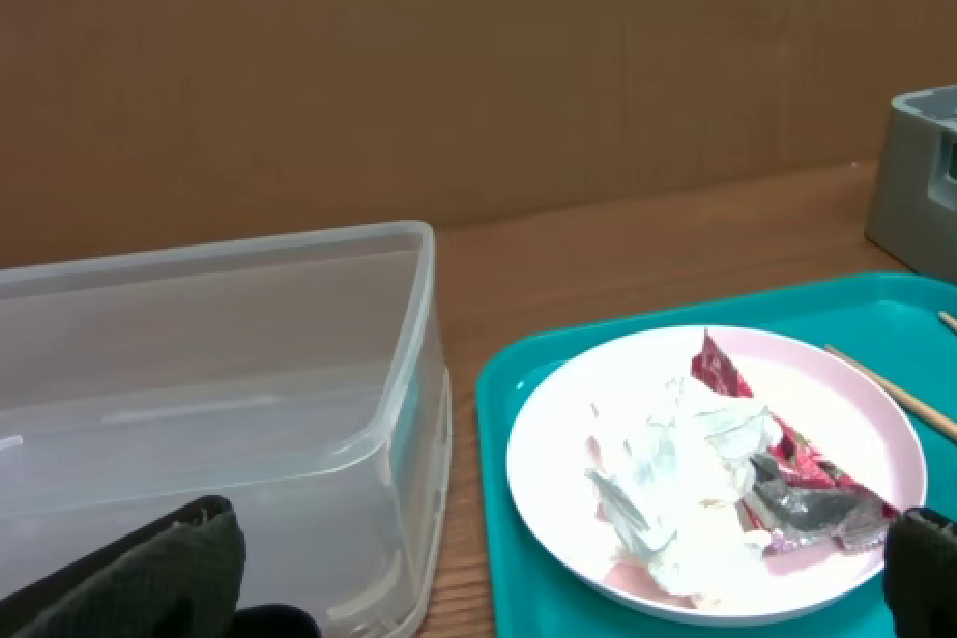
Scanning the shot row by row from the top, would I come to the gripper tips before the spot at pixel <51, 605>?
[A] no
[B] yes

[B]

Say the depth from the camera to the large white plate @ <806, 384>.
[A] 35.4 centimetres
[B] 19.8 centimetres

[A]

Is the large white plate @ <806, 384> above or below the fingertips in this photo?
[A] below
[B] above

[B]

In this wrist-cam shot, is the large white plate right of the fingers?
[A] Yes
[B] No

[A]

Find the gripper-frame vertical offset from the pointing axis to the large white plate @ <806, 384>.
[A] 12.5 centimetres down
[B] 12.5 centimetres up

[A]

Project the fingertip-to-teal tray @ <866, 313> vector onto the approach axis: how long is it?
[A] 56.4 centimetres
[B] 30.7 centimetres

[B]

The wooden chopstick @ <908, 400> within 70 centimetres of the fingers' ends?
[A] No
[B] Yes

[B]

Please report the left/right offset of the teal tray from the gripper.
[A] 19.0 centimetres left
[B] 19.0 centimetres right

[B]

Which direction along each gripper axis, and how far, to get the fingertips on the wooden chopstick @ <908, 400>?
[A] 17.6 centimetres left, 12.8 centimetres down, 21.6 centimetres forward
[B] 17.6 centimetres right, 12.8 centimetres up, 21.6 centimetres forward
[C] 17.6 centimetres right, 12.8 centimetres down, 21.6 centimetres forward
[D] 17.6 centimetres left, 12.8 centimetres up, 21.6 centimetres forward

[C]

